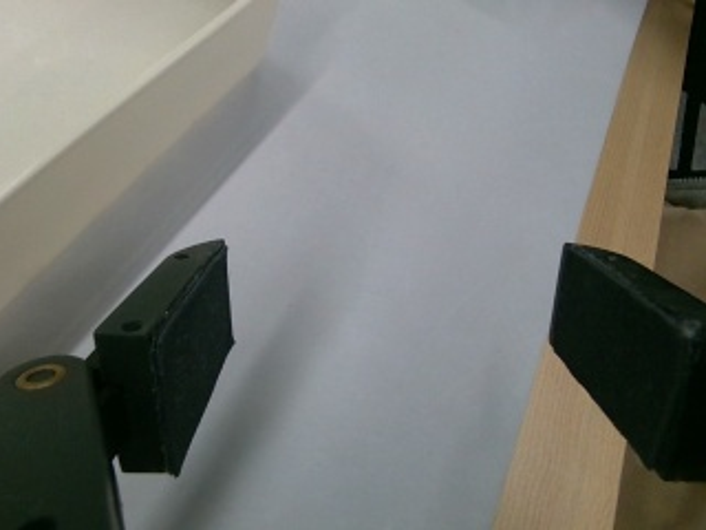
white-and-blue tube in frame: false
